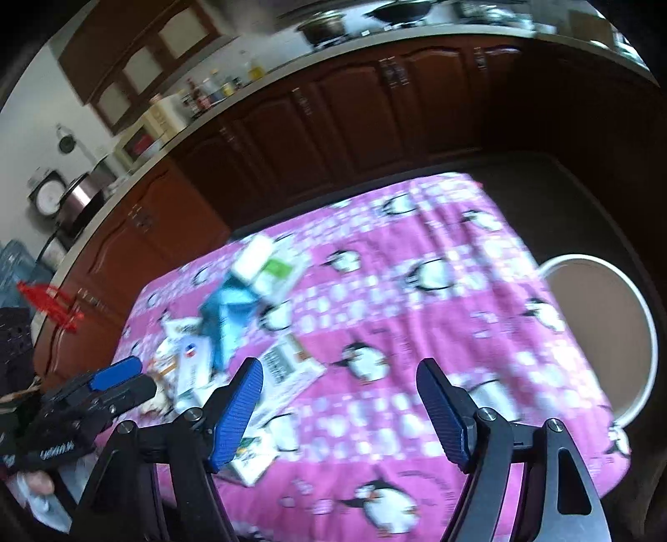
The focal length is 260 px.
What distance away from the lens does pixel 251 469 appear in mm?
169

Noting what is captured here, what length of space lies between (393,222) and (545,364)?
253 mm

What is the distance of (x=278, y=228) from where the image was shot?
443 mm

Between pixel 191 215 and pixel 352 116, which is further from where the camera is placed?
pixel 191 215

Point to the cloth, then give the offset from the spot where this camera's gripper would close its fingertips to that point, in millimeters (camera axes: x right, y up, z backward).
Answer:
(458,292), offset (121, 40, -106)

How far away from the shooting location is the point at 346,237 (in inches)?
13.90

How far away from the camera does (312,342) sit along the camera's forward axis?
276mm

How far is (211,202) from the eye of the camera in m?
1.33

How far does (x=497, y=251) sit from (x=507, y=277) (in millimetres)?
38

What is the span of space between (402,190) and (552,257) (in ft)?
2.65

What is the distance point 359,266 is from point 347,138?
3.370 ft

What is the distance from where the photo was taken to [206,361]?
29.0 cm

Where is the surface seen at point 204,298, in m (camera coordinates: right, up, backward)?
(-0.233, -0.004, -0.414)

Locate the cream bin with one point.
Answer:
[604, 333]

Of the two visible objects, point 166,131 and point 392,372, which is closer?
point 392,372

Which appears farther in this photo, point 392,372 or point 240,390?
point 392,372

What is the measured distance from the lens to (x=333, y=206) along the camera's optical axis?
0.41 metres

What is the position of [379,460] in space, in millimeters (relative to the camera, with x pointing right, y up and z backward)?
(33, -126, -167)

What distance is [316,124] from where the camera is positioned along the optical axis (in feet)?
3.26
